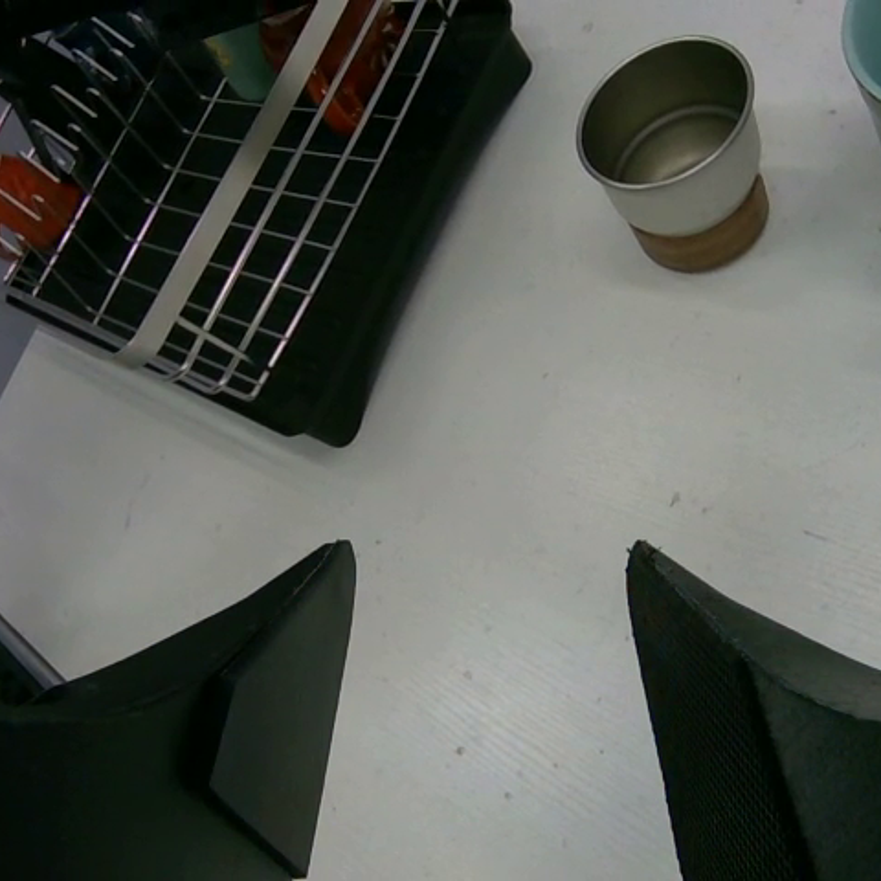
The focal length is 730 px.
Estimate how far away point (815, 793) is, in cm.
6.0
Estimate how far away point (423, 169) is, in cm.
42.0
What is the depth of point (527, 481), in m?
0.38
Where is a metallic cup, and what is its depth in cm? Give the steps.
Position in the image: (669, 138)
Endpoints: (657, 44), (684, 270)
Size in the image = √((684 - 657)² + (270 - 44)²) = 228 px
Physical size ≈ 10.2 cm
Distance = focal length · physical size / size in the image = 730 · 10.2 / 228 = 32.7 cm
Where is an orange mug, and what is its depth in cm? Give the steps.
Position in the image: (41, 219)
Endpoints: (9, 228), (37, 166)
Size in the image = √((37 - 9)² + (228 - 166)²) = 68 px
Physical size ≈ 5.3 cm
Distance = focal length · physical size / size in the image = 730 · 5.3 / 68 = 56.9 cm
